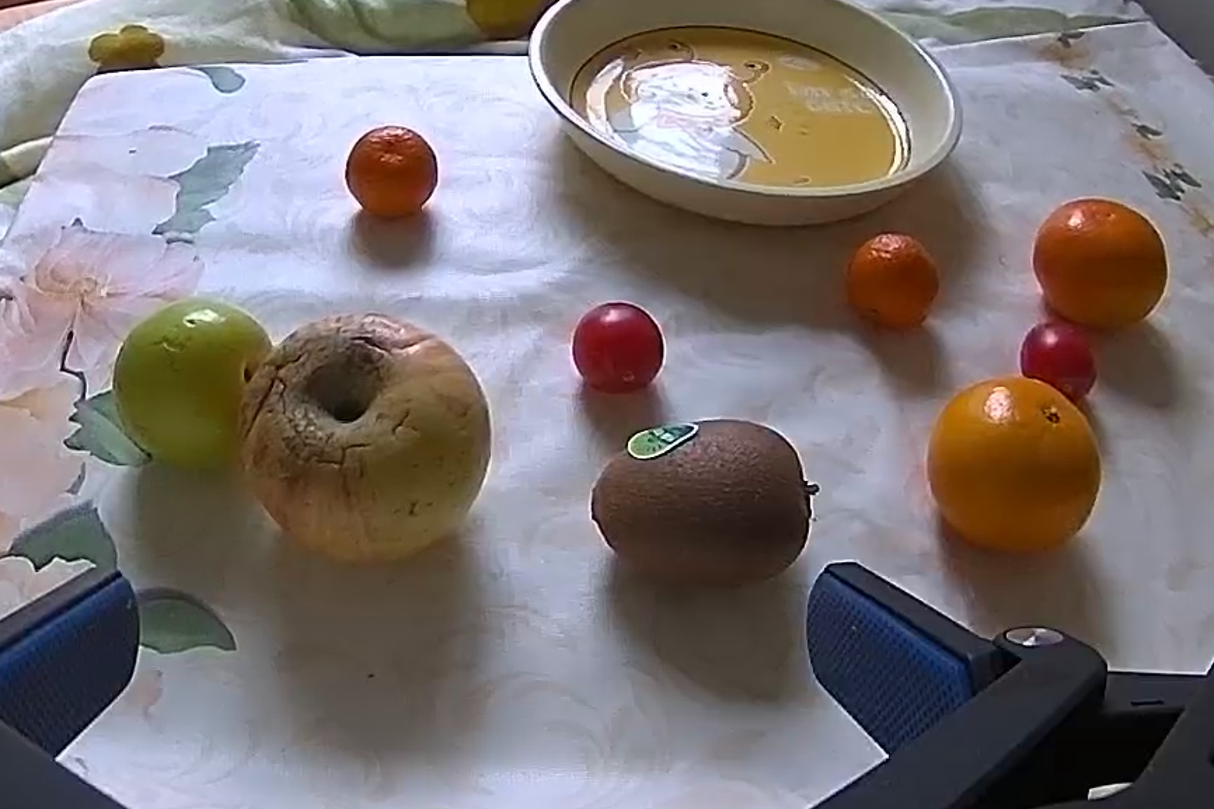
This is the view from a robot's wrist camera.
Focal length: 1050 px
1. Please say which way the apple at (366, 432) must be moved horizontally for it to be centred in this photo.
right
2. Against the bowl at (623, 7), is the apple positioned right or left in this shot?
left
3. In this photo, which way must the bowl at (623, 7) travel vertically to reach the apple: up or down?
down
